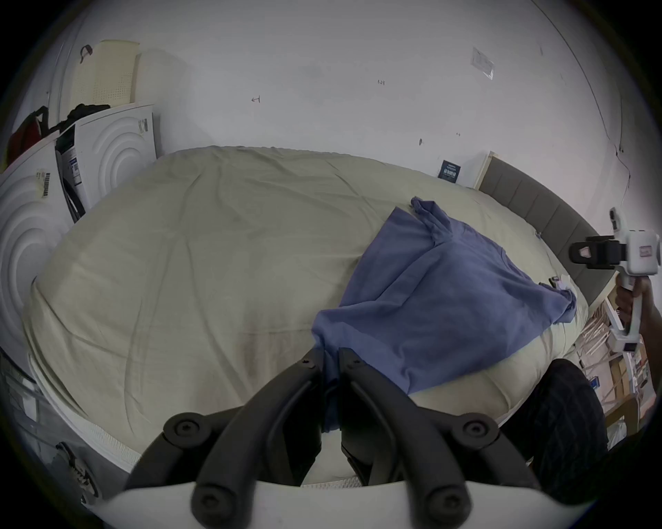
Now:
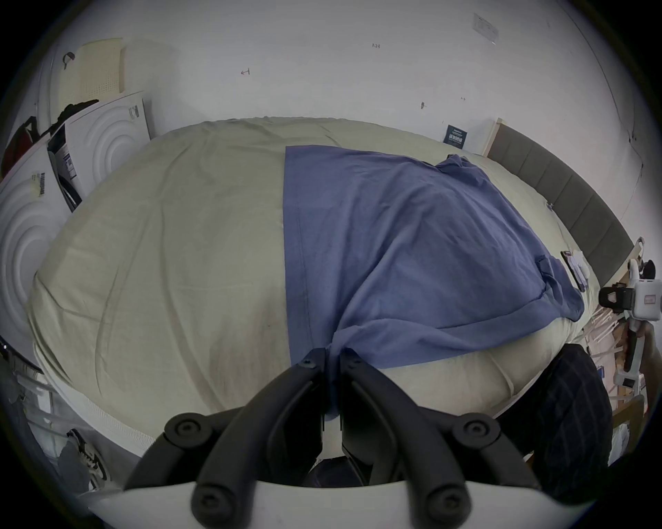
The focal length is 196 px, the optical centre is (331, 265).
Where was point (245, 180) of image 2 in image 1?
[270, 221]
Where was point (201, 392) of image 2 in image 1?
hidden
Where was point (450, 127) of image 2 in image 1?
[445, 162]
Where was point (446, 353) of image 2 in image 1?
[455, 378]
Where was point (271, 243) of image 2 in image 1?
[308, 290]
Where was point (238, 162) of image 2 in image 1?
[259, 199]
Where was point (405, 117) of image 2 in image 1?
[404, 153]
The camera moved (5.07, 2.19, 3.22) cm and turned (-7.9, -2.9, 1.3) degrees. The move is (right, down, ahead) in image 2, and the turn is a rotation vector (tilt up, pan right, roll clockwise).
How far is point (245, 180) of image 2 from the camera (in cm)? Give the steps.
Match in image 1: (270, 221)
Lens distortion: too large to triangulate
Depth ≈ 28.5 cm
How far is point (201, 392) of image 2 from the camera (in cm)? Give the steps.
Match in image 1: hidden, so can't triangulate
Depth ≈ 11.1 cm
